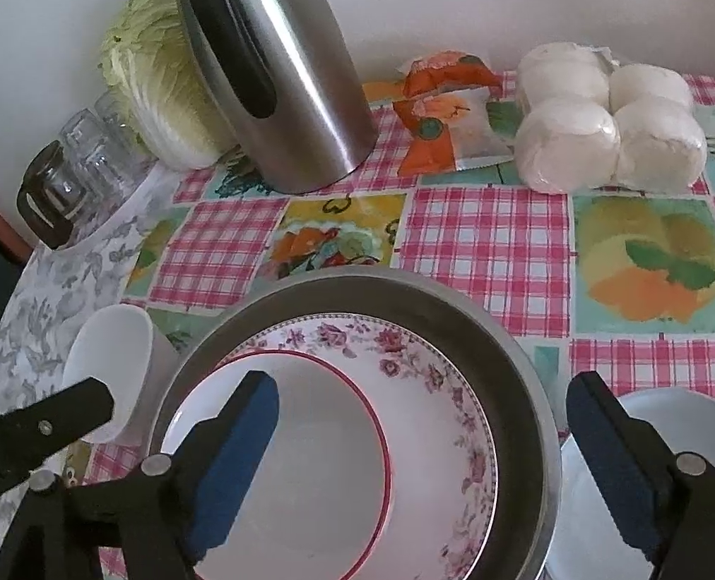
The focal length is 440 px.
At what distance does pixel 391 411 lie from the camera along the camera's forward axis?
0.229 m

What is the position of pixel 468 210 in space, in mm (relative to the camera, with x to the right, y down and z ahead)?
(82, -60, 314)

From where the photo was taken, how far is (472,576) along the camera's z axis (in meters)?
0.151

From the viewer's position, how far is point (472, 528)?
0.551 feet

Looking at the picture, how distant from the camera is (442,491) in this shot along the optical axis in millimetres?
194

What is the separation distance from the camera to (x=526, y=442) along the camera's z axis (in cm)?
17.2

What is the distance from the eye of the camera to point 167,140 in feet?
1.310

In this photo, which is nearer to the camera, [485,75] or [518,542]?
[518,542]

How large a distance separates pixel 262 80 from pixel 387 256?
0.505ft

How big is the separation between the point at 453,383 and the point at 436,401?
1.8 centimetres

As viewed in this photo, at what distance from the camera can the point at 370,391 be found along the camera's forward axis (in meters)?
0.239

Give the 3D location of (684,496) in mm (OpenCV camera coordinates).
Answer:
(58, 40, 57)

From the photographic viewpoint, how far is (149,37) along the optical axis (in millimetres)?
311

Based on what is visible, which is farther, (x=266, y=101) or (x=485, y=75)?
(x=485, y=75)

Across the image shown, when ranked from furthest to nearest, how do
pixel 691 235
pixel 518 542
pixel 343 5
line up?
pixel 343 5 > pixel 691 235 > pixel 518 542

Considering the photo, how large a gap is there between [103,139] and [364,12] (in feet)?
1.142

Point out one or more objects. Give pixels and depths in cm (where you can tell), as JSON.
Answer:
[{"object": "red-rimmed white bowl", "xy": [321, 481]}, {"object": "square white bowl", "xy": [107, 362], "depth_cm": 29.1}, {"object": "steel bowl", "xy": [491, 340], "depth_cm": 20.3}, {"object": "orange packet", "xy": [450, 114], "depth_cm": 31.7}, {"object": "cabbage", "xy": [160, 80], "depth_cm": 34.4}, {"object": "floral bowl", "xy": [442, 411], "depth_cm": 21.0}]
